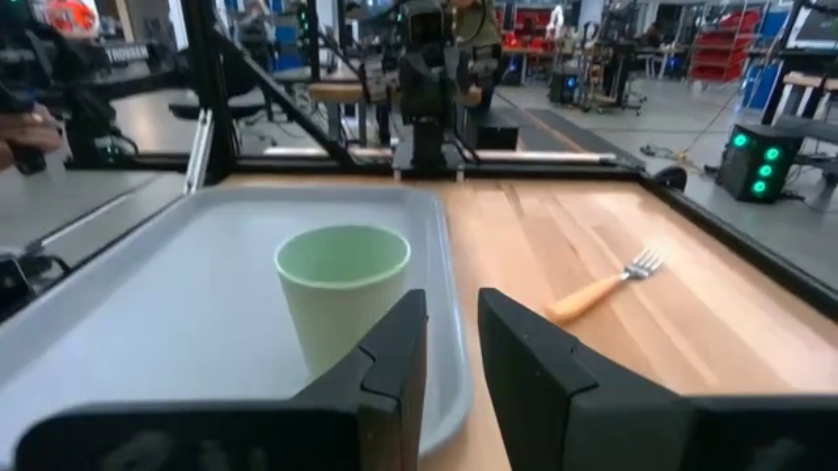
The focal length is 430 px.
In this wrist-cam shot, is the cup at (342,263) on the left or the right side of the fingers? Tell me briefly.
Left!
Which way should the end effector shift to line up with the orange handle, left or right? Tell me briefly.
Hmm, right.
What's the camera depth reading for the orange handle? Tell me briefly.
Somewhere near 367 millimetres.
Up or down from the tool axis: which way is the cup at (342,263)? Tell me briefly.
Move the gripper down.
